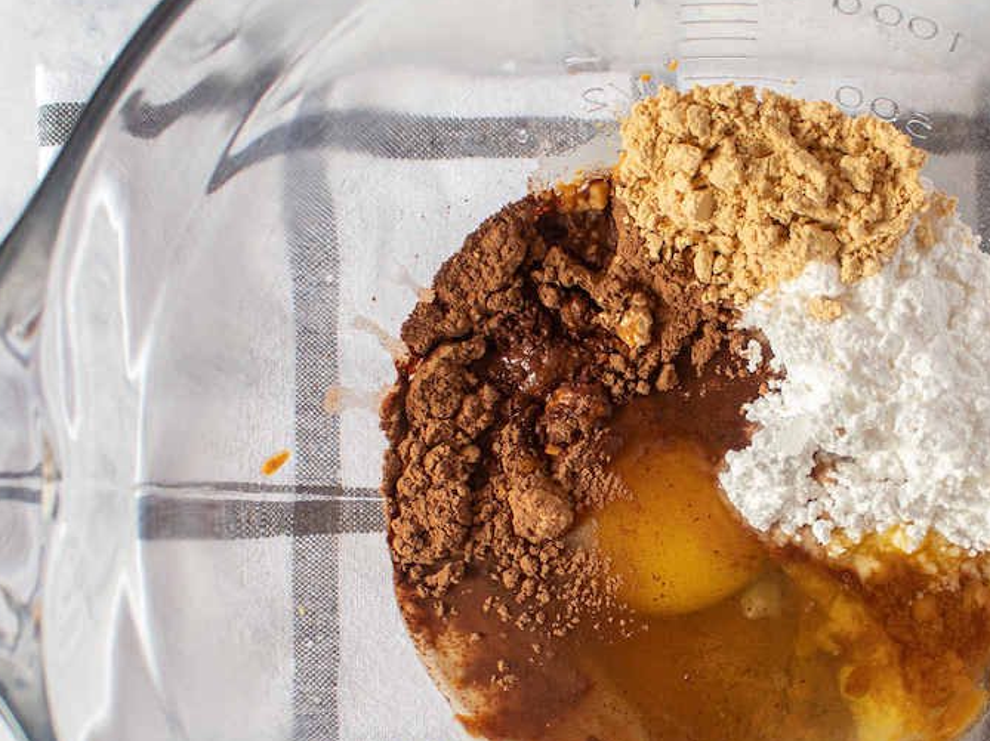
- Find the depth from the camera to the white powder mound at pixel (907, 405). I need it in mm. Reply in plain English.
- I'd estimate 302 mm.
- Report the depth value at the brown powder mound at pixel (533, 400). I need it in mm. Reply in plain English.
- Somewhere near 320 mm.
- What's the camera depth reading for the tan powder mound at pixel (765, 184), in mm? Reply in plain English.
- 300 mm or so.
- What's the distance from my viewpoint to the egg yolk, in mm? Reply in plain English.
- I'd say 320 mm.
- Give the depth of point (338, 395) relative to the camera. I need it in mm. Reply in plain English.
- I'd say 330 mm.
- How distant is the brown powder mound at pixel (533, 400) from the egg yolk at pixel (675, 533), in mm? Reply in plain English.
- roughly 37 mm
